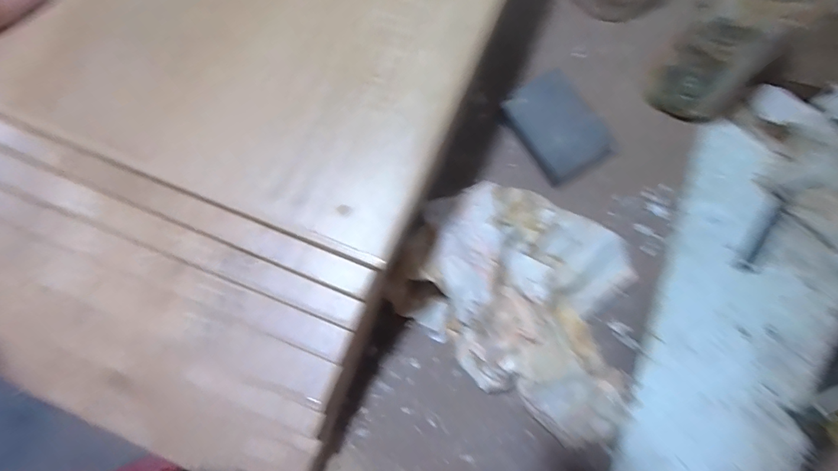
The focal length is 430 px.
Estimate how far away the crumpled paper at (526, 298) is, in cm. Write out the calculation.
Endpoints: (397, 264), (627, 395)
Physical span ≈ 22.7 cm
Span in the image = √((627 − 397)² + (395 − 264)²) = 265 px
Distance = focal length × physical span / span in the image = 430 × 22.7 / 265 = 36.8 cm
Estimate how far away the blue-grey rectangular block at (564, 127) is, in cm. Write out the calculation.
Endpoints: (525, 83), (588, 169)
Physical span ≈ 10.4 cm
Span in the image = √((588 − 525)² + (169 − 83)²) = 107 px
Distance = focal length × physical span / span in the image = 430 × 10.4 / 107 = 41.8 cm
